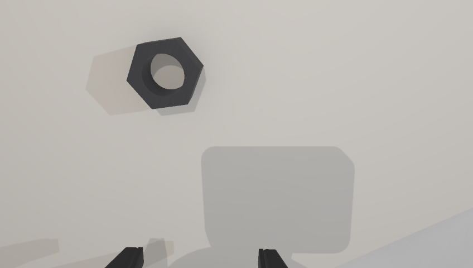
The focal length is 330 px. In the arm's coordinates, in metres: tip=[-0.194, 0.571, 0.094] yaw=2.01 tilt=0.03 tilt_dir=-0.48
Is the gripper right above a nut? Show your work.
Nut: pixel (146, 81)
Going straight down, the gripper lands at: (207, 214)
Offset right in the picture ≈ -0.024 m
Offset up in the picture ≈ 0.068 m
Picture right, in the arm's axes = (cos(yaw), sin(yaw)) = (cos(2.01), sin(2.01)) = (-0.425, 0.905)
Picture up, in the arm's axes = (-sin(yaw), cos(yaw)) = (-0.905, -0.425)
Move = offset right · picture right + offset up · picture up = -0.024 · (-0.425, 0.905) + 0.068 · (-0.905, -0.425) = (-0.051, -0.051) m
Target = tip + move = (-0.194, 0.571) + (-0.051, -0.051) = (-0.245, 0.520) m
Length of the move = √((-0.051)² + (-0.051)²) = 0.072 m
Lined up (within 0.02 m)? 0.072 ≥ 0.02, so no
